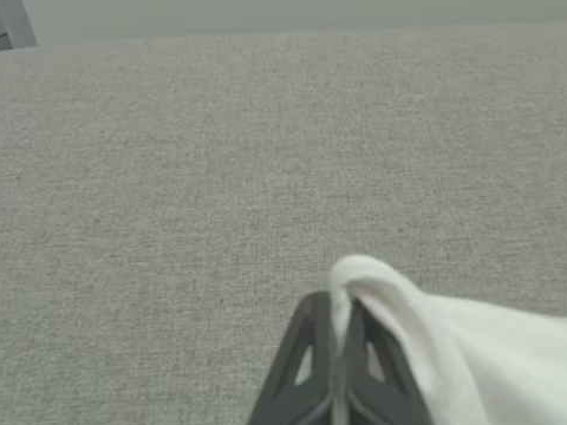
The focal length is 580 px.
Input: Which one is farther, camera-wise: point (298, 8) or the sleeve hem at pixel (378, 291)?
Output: point (298, 8)
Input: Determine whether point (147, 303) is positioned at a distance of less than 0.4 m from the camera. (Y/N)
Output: Y
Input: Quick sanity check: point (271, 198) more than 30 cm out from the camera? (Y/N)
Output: N
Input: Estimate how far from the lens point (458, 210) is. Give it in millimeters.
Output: 216 mm
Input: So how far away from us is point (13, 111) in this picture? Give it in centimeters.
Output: 31.0 cm
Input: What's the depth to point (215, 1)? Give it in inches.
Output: 24.4 in
